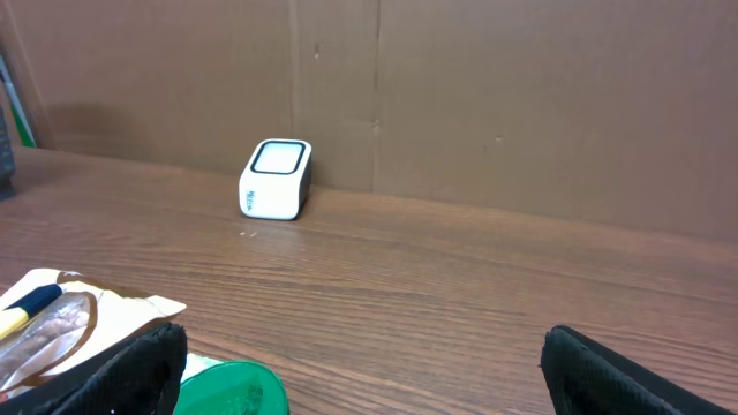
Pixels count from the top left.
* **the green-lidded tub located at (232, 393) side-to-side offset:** left 7.1 cm
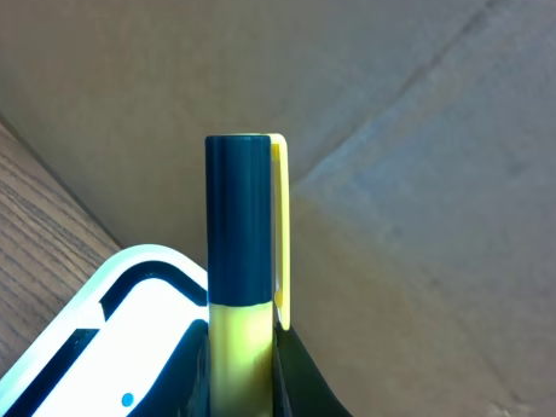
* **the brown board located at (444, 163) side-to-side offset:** right 7.4 cm
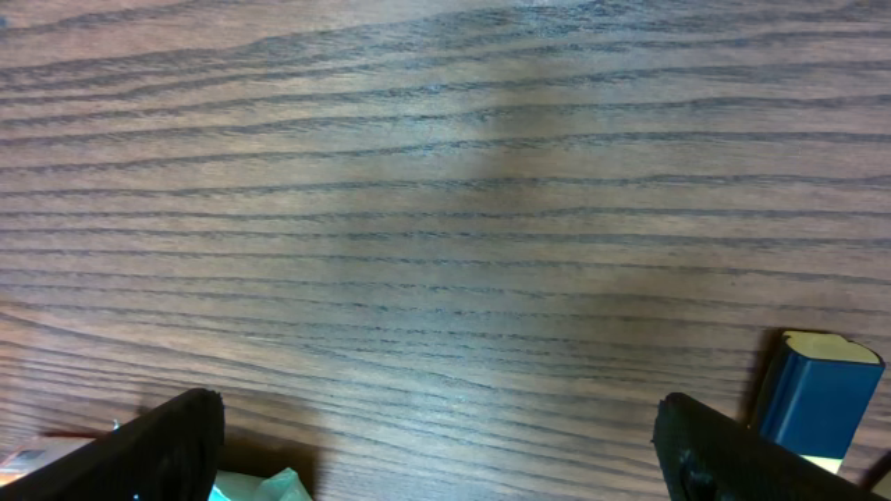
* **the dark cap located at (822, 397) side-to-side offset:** right 10.7 cm
